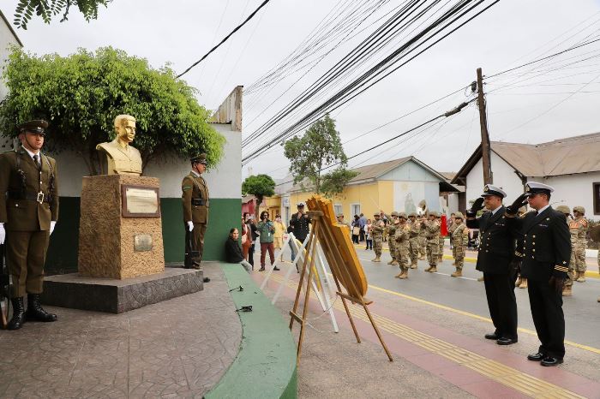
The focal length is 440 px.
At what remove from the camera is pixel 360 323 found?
5996mm

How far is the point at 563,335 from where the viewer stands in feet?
14.6

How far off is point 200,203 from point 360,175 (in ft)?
90.8

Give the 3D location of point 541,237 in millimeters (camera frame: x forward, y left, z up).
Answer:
(4691, -2602, -411)

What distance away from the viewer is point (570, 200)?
75.3 ft

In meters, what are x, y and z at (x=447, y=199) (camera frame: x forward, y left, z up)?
(33.31, -11.25, -0.03)

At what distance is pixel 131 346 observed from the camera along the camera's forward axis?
11.6 feet

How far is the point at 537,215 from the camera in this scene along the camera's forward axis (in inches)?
192

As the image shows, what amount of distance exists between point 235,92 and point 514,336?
858cm

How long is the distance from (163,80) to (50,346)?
633 centimetres

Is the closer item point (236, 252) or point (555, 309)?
point (555, 309)

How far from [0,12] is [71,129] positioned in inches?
85.0

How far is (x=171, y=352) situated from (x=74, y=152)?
7.47 m

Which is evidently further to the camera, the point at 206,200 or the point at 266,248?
the point at 266,248

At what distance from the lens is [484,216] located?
19.3ft

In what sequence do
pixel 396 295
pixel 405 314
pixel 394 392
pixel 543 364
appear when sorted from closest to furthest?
pixel 394 392
pixel 543 364
pixel 405 314
pixel 396 295

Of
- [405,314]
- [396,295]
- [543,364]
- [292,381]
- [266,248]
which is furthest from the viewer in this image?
[266,248]

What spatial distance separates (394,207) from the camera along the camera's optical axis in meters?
31.4

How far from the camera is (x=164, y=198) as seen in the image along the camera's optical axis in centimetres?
1005

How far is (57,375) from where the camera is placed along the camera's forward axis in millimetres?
2875

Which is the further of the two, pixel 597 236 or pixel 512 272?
pixel 512 272

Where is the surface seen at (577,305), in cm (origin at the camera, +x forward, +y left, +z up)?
(765, -488, -186)

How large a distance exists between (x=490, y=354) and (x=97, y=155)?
815 cm
